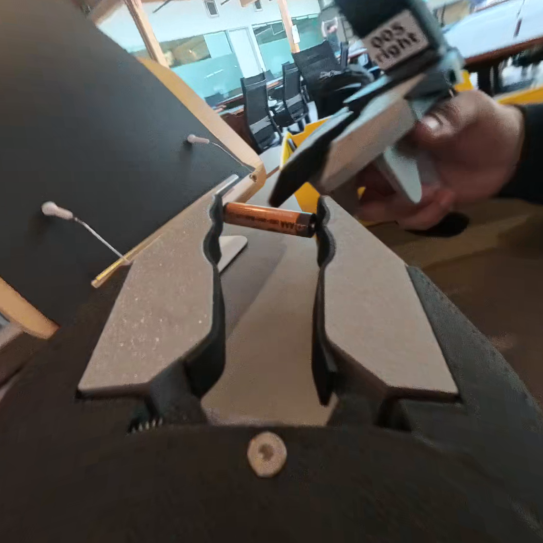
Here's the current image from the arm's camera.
Prompt: is the point at x=137, y=429 more distant from the lens than the point at x=66, y=67
True or false?
Response: False.

Prompt: What is the direct line distance between the point at x=137, y=429 and the point at x=31, y=137 in mm?
Response: Close to 314 mm.

Prompt: What's the distance between the point at x=168, y=237 and the point at x=66, y=67 in mm?
Response: I'd say 361 mm.

Prompt: Give me the depth of the point at x=539, y=217. (in mm)
Response: Somewhere near 292 mm.

Prompt: Identify the one closer to the camera: the point at x=168, y=237 or the point at x=31, y=137.
Response: Going with the point at x=168, y=237.

Prompt: 40 mm: is the point at x=155, y=389 farther than that from the camera? True or false?
Response: True.

Prompt: distance the point at x=539, y=217 and the point at x=116, y=274
(in mm)
Response: ~356 mm

